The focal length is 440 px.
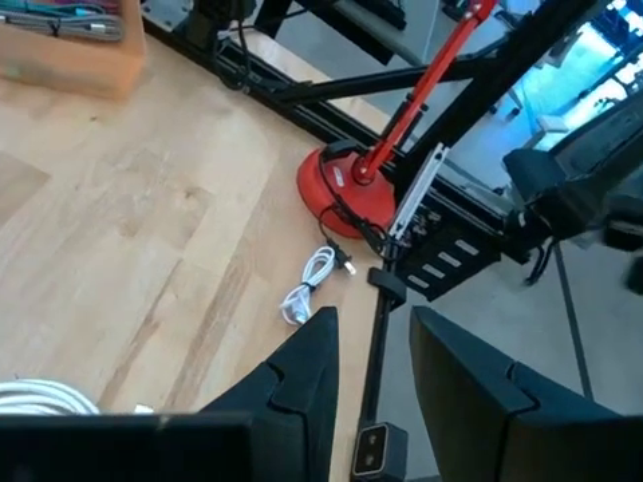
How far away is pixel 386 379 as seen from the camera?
19.33 inches

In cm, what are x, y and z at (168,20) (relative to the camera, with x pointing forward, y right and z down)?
(60.8, -21.3, -30.6)

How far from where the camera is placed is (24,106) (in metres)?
0.449

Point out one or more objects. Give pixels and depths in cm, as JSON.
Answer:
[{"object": "black plug", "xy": [346, 264], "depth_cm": 53.4}]

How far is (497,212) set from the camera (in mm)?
782

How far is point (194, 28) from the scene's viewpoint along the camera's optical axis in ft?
1.982

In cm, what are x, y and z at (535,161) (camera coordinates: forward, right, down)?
(223.0, 111.3, -41.4)

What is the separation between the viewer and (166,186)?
481mm

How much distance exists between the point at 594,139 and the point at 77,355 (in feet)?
8.779

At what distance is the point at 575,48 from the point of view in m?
3.484

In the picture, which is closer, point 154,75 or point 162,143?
point 162,143

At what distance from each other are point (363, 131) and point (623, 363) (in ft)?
8.576

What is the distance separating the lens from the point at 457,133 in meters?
0.617

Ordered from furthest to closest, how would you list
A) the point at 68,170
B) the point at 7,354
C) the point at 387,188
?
the point at 387,188 → the point at 68,170 → the point at 7,354

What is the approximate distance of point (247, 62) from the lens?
0.632 meters

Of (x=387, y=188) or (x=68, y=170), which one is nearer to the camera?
(x=68, y=170)

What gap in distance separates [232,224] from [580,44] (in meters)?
4.020

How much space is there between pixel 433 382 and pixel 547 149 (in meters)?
2.757
